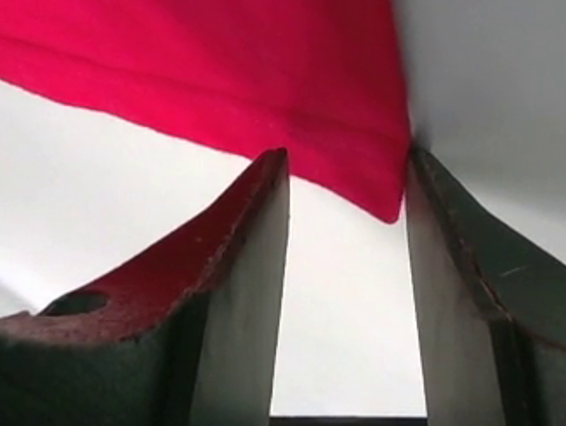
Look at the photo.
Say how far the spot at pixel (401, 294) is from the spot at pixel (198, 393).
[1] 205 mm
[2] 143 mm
[2]

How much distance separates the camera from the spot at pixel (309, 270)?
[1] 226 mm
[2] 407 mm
[1]

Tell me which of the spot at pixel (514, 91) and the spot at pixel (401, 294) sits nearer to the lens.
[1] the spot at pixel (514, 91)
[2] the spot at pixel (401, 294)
[1]

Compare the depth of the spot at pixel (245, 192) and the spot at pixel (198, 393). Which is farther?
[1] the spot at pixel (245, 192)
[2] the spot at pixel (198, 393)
[1]

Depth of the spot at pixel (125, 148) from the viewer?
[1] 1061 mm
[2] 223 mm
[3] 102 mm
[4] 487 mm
[2]

